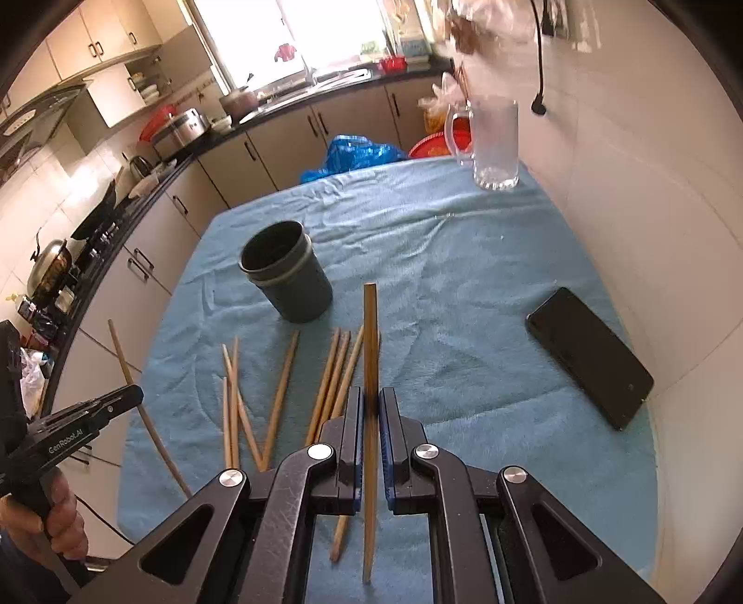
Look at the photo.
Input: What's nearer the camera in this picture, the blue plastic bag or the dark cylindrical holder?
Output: The dark cylindrical holder
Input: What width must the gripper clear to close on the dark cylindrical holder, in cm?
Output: 6.9 centimetres
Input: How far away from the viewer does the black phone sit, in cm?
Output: 22.3 centimetres
